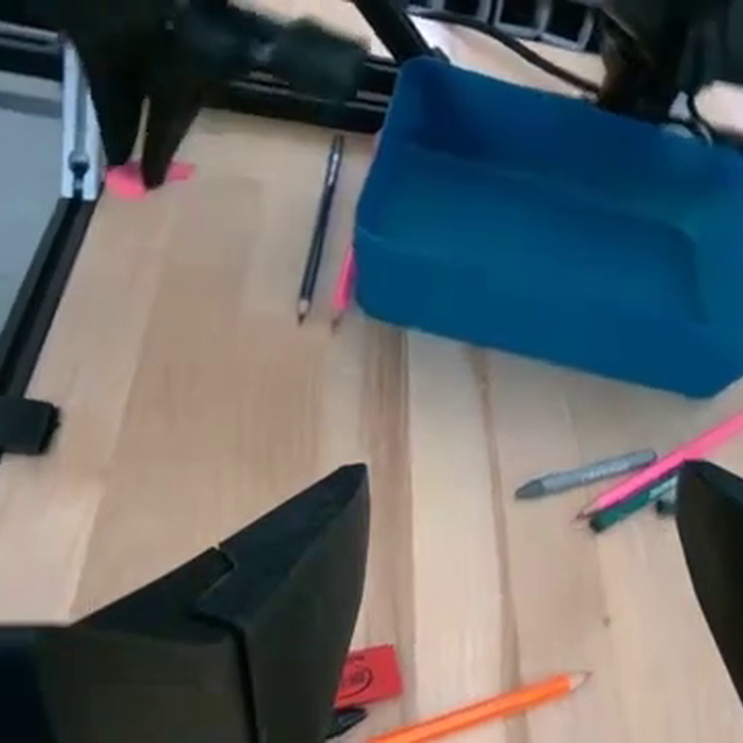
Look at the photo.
Gripper needs to face the orange pencil at (475, 711). What's the shift across and up/down in cm?

Left: 0.4 centimetres / down: 17.2 centimetres

What is the forward (approach-axis) distance from the jaw tips to the red eraser at (366, 675) in cm?

About 11.6 centimetres

Up or down from the gripper's aim in the wrist cam: how far to the red eraser at (366, 675) in cm?

Down: 15.5 centimetres

